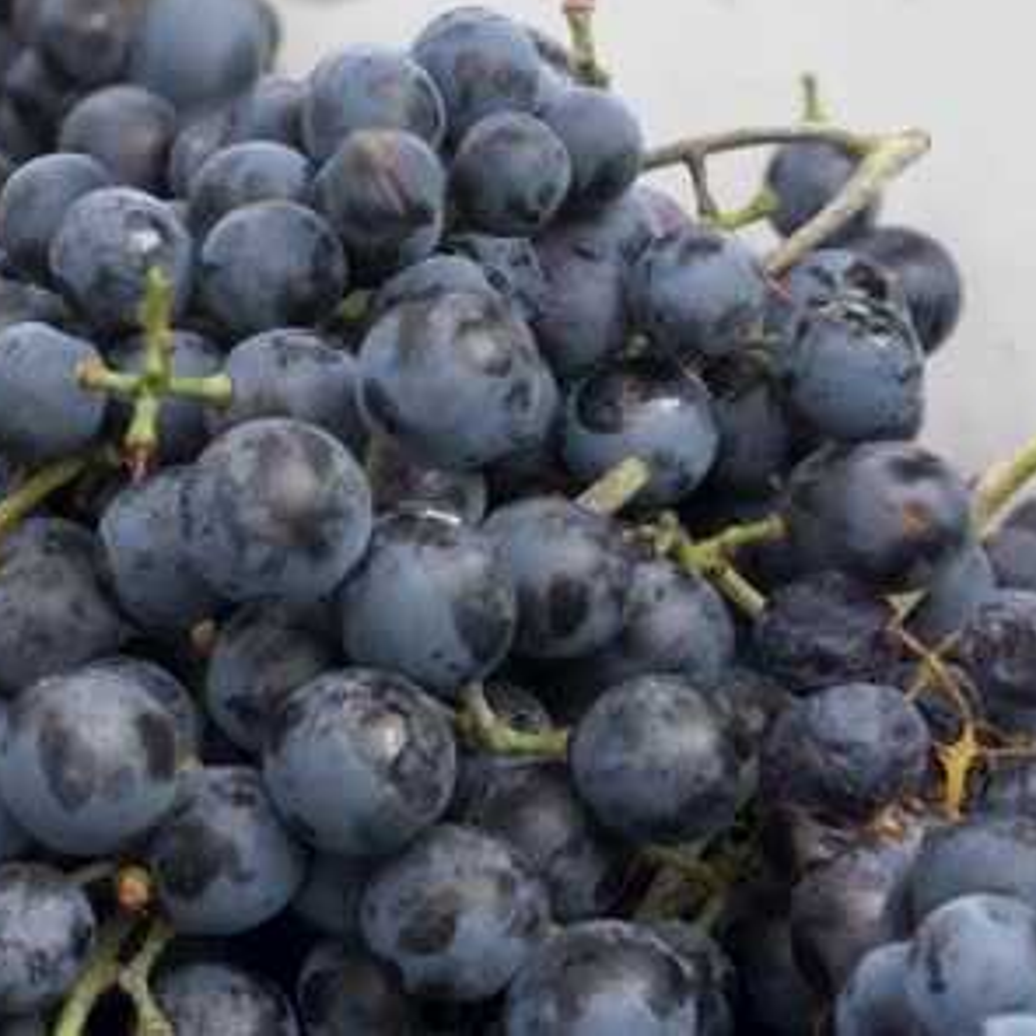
Question: How wide does the grape at (358, 761) measure?
Answer: 1.3 cm.

Question: distance from camera to the grape stem at (838, 208)?
Answer: 31.0 cm.

Question: The grape at (358, 761) — depth?
Answer: 25.3 cm.

